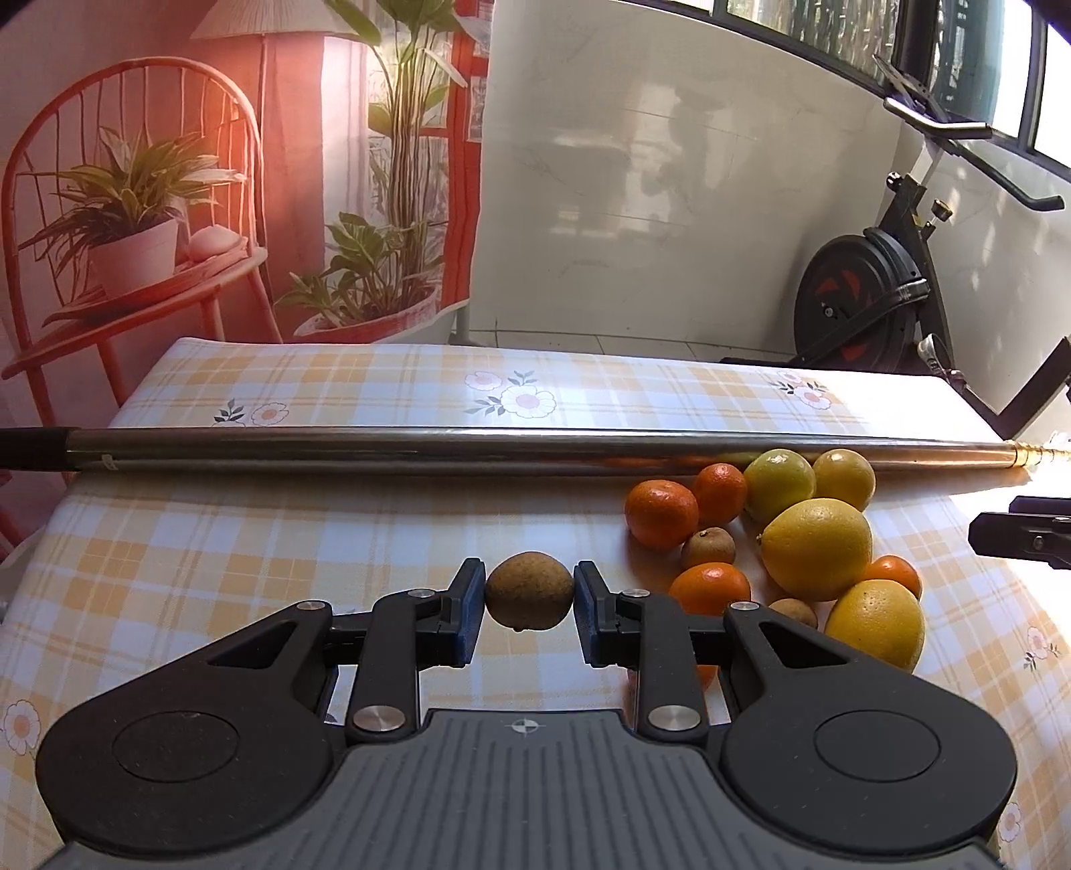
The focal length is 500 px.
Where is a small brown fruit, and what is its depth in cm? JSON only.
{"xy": [529, 591], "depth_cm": 13.1}
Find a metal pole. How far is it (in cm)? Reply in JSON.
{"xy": [402, 445], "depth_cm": 26.6}
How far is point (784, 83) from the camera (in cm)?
95.3
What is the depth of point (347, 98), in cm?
62.1
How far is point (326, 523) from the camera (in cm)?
24.7
